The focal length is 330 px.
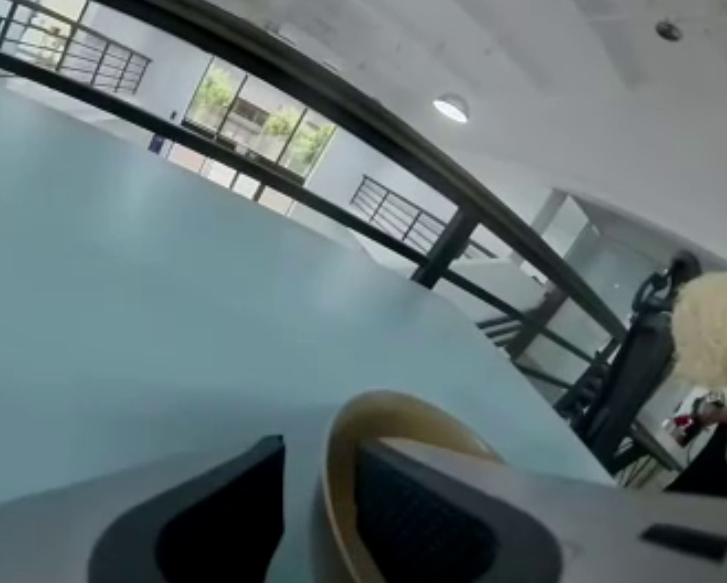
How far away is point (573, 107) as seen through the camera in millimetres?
3948

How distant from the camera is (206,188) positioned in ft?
1.517

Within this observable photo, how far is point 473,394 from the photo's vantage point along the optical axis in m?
0.394

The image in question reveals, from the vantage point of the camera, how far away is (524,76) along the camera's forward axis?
4177 mm

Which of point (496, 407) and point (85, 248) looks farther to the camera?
point (496, 407)

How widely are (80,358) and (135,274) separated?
0.314 ft

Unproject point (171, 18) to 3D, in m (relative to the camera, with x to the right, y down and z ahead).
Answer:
(-0.319, -0.476, 0.414)

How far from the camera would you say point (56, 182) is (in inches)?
9.10

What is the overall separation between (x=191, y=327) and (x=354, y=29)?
666.5cm

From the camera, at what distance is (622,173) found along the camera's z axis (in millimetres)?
3384

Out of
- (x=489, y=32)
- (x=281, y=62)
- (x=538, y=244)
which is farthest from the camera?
(x=489, y=32)

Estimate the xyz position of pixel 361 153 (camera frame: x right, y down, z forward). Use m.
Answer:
(-0.002, -3.113, 7.192)

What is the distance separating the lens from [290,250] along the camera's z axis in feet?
1.488

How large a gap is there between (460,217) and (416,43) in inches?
213.61

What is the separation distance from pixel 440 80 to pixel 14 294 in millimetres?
6610

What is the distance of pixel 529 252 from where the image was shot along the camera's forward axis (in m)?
1.004

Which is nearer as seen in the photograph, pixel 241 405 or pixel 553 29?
pixel 241 405

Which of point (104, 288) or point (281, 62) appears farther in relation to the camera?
point (281, 62)

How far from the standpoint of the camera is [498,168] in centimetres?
487.4

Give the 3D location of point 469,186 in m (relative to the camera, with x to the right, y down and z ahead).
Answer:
(0.264, -0.255, 0.794)

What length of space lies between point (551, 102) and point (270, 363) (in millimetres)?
5610

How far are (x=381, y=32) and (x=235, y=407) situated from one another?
6.373 m

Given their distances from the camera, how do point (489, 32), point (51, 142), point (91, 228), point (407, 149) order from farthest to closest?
1. point (489, 32)
2. point (407, 149)
3. point (51, 142)
4. point (91, 228)
